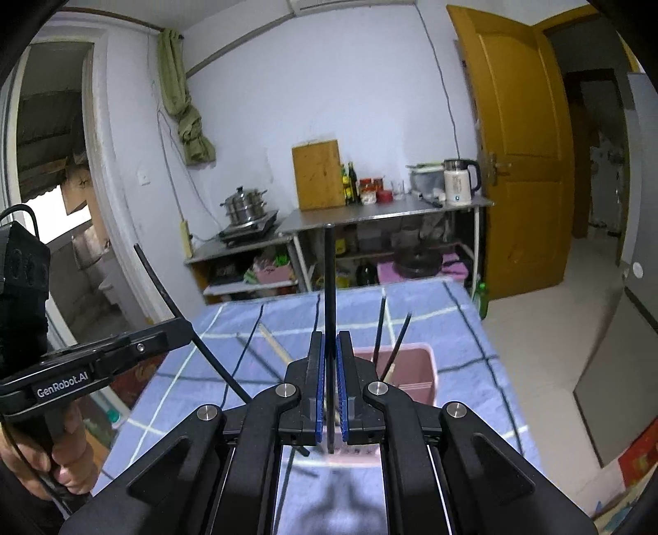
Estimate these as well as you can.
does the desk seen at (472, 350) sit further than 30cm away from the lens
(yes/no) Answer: yes
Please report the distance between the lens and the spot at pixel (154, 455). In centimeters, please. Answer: roughly 4.2cm
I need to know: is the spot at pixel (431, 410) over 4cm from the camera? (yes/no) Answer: yes
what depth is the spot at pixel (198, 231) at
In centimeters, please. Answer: roughly 154.1cm
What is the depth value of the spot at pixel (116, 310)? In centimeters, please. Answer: roughly 240.1cm
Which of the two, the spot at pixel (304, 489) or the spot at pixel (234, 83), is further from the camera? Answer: the spot at pixel (234, 83)
